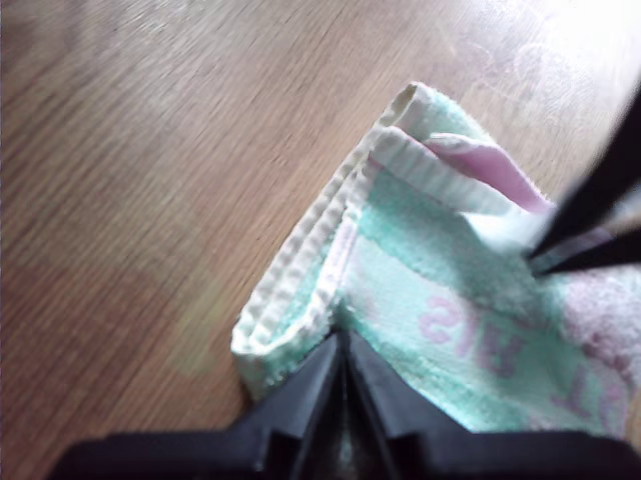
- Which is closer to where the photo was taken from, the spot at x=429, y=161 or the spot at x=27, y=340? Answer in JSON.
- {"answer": "spot at x=27, y=340"}
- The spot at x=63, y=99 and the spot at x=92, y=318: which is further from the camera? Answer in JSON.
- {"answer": "spot at x=63, y=99"}
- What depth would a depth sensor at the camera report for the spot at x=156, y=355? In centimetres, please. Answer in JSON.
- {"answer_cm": 13}
